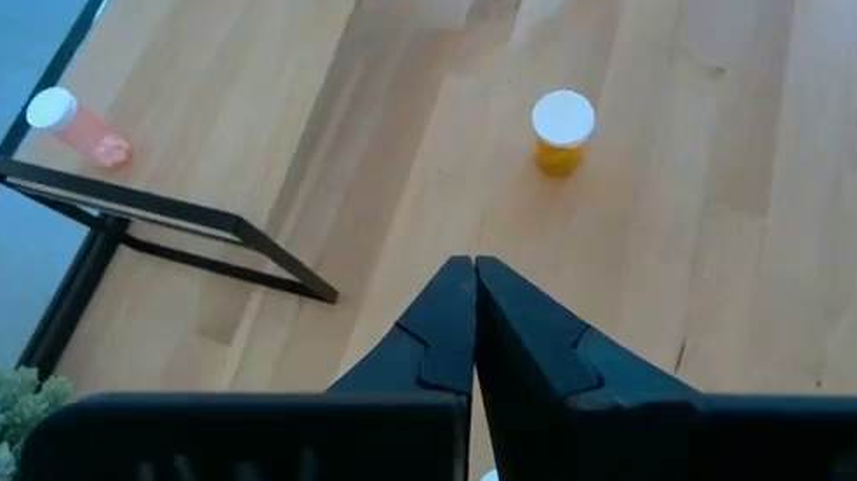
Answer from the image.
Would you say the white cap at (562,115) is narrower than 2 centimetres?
Nope.

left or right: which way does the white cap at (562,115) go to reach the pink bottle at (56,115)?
Left.

